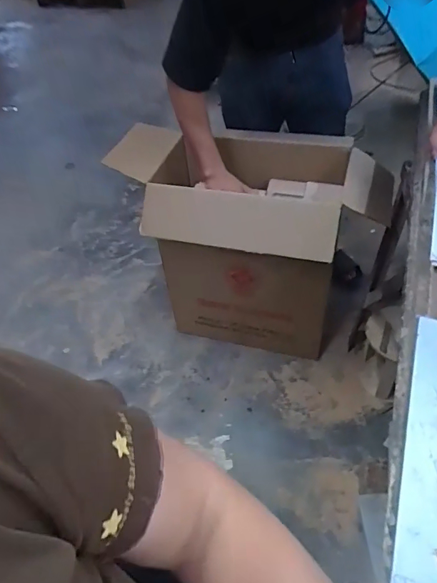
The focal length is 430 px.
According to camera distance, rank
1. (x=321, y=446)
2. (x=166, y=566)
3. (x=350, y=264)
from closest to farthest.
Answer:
1. (x=166, y=566)
2. (x=321, y=446)
3. (x=350, y=264)

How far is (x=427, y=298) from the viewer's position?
594 mm

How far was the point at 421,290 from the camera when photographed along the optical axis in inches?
24.07

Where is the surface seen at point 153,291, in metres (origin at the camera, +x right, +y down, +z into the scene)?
(-0.236, 0.001, 1.563)

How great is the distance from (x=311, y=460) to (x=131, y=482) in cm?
99.9

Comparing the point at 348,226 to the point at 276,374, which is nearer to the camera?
the point at 276,374

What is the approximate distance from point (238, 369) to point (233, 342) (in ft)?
0.327

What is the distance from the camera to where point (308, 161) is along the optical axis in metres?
1.138

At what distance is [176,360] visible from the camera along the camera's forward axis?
4.545 ft

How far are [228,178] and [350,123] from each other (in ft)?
6.420

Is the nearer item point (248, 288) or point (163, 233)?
point (163, 233)

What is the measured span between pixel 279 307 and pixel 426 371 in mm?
689

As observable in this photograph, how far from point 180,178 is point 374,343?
2.215ft

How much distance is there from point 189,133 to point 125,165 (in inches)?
7.09

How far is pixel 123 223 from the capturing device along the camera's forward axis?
5.990 ft

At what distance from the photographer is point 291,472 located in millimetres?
1103

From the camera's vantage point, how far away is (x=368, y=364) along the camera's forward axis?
4.166 ft

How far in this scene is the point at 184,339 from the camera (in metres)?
1.437

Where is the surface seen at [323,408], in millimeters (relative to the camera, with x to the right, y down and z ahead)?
(297, 332, 1217)

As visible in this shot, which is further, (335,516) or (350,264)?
(350,264)

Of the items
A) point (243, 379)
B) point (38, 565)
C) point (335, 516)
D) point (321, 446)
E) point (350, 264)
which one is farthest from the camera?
point (350, 264)

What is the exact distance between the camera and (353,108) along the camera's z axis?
2.580 metres

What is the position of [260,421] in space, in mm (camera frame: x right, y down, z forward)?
(117, 366, 1205)
